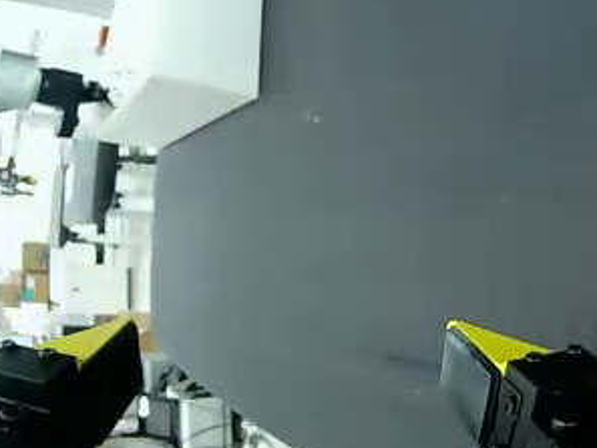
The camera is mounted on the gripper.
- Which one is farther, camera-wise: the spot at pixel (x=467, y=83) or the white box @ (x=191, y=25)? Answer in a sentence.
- It's the white box @ (x=191, y=25).
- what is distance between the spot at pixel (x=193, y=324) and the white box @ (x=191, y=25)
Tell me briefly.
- Straight line: 430 mm.
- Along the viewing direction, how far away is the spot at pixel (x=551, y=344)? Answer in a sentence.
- The camera is 220 mm from the spot at pixel (x=551, y=344).
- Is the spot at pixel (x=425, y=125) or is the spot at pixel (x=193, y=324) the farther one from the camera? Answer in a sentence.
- The spot at pixel (x=193, y=324) is further away.
